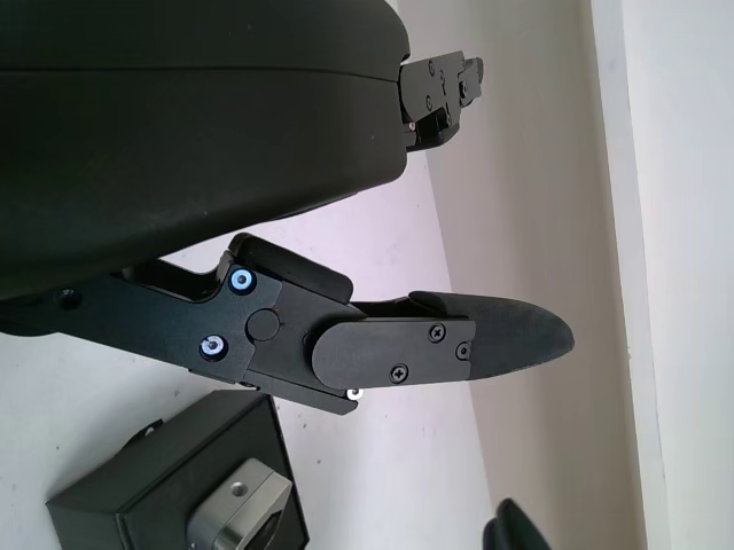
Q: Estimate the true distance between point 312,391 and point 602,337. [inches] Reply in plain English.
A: The 3D distance between point 312,391 and point 602,337 comes to 19 inches.
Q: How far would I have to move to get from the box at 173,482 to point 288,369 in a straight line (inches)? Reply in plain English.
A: The distance of the box at 173,482 from point 288,369 is about 4 inches.
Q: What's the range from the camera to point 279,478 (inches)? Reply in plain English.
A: In this image, the depth of point 279,478 is roughly 7 inches.
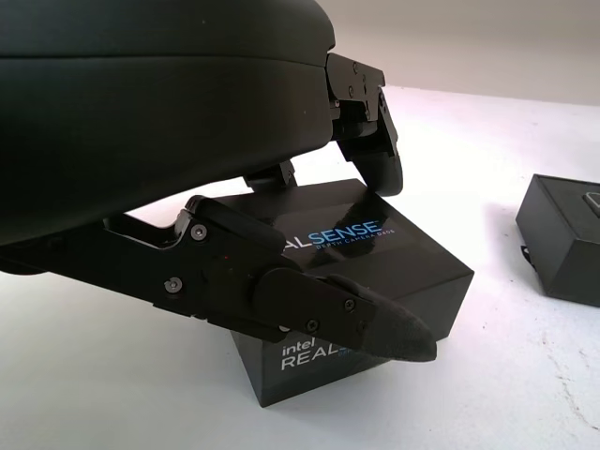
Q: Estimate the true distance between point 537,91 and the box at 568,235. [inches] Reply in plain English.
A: The 3D distance between point 537,91 and the box at 568,235 comes to 18 inches.
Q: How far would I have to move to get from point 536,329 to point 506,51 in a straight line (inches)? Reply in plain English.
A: The distance of point 536,329 from point 506,51 is about 19 inches.
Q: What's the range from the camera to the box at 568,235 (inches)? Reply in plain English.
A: In this image, the depth of the box at 568,235 is roughly 7 inches.
